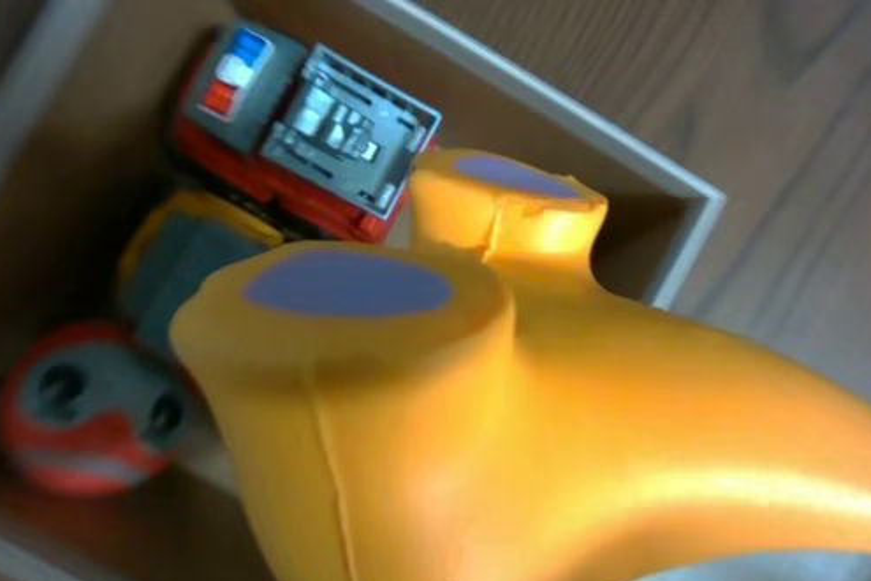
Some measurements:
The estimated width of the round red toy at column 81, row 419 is 5 centimetres.
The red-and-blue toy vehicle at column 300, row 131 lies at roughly 18 centimetres from the camera.
